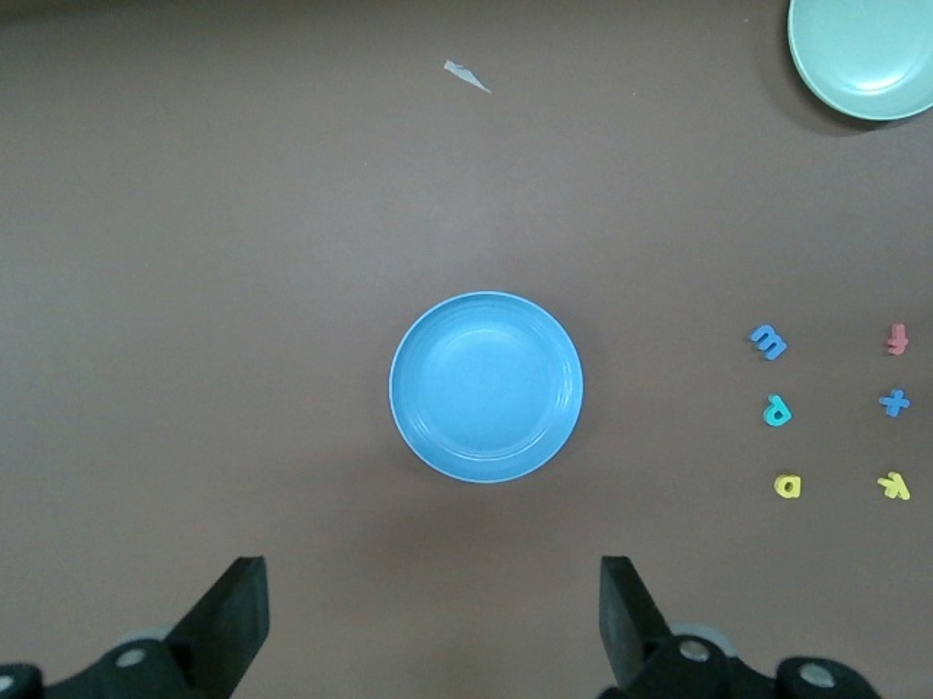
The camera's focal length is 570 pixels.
Relative to my fingertips, how far to the side is the blue plate @ (487, 374)? Tell me briefly. Maybe 2.7 cm right.
